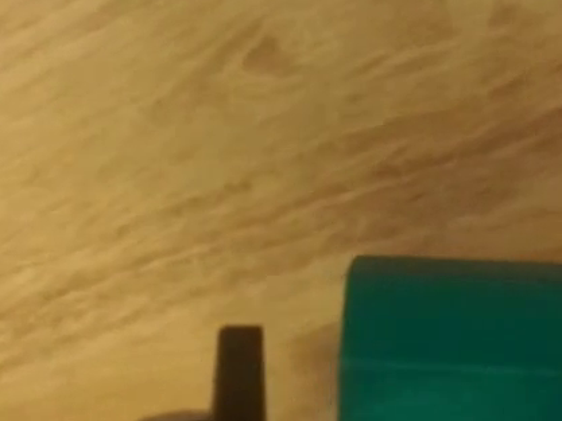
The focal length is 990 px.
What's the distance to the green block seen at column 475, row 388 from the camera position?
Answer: 13.7 cm.
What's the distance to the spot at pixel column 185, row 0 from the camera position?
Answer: 17.5 cm.
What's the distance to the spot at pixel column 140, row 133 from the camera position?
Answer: 17.9 cm.
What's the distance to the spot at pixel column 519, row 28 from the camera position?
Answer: 16.8 cm.
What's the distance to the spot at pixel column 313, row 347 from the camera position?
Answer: 17.9 cm.
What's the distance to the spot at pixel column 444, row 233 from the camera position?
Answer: 17.3 cm.
